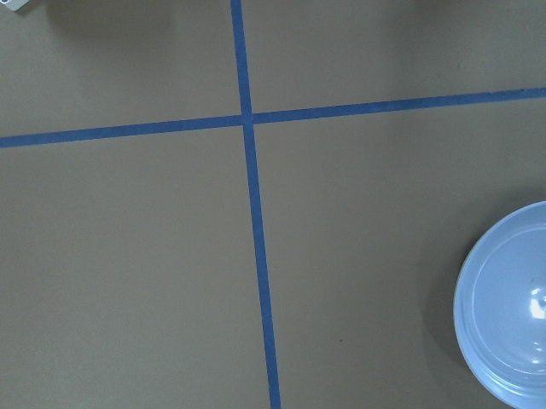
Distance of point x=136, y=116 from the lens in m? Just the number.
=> 0.370
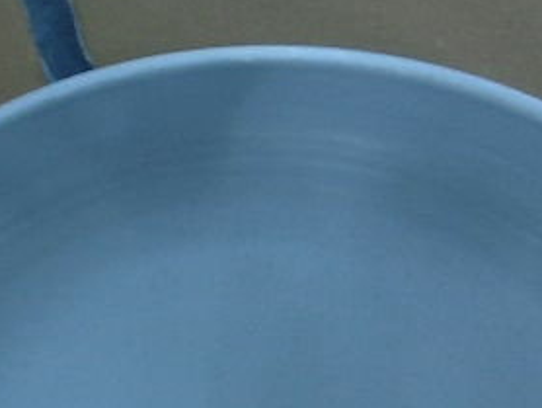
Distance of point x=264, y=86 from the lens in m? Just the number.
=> 0.147
